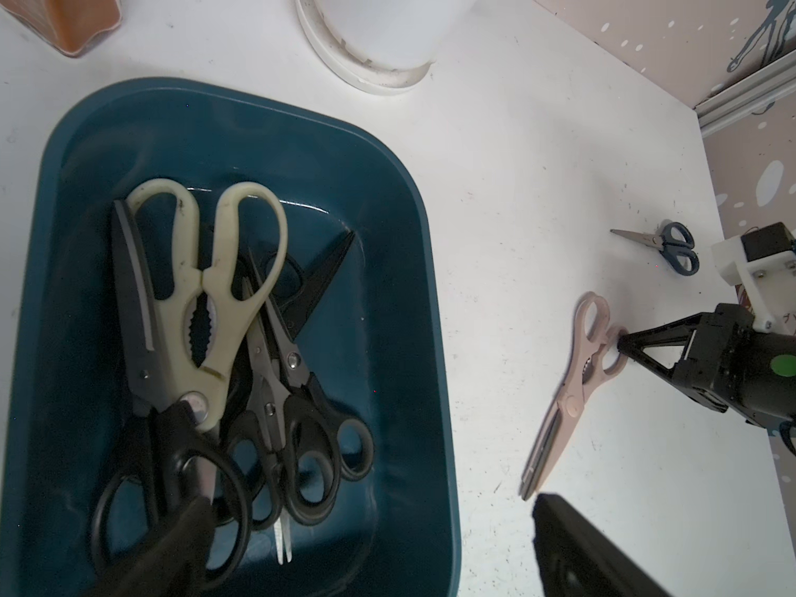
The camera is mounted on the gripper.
- What offset, measured in the gripper's frame, separates the fingertips from the dark teal storage box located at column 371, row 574?
- Left by 0.2 cm, then down by 12.1 cm, then forward by 4.9 cm
